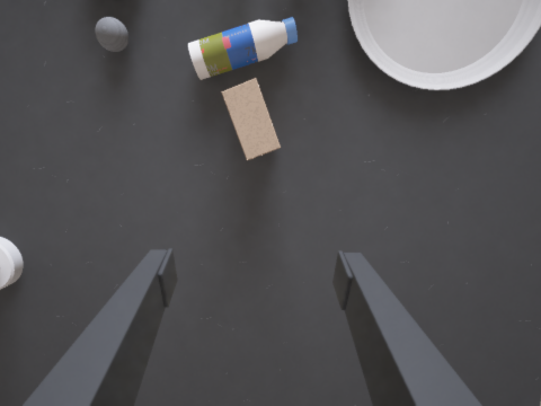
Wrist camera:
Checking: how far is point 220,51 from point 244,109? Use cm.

Roughly 11.7 cm

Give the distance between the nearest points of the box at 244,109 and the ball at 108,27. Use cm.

Roughly 17.3 cm

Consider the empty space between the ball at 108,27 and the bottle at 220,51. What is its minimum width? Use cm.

Roughly 9.0 cm

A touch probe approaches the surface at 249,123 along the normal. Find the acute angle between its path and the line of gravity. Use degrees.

Roughly 0 degrees

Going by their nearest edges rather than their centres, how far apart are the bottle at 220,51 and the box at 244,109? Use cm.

Roughly 4.4 cm

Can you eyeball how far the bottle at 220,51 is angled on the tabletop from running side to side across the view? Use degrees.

Roughly 15 degrees

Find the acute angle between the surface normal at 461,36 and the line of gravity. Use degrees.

Roughly 0 degrees

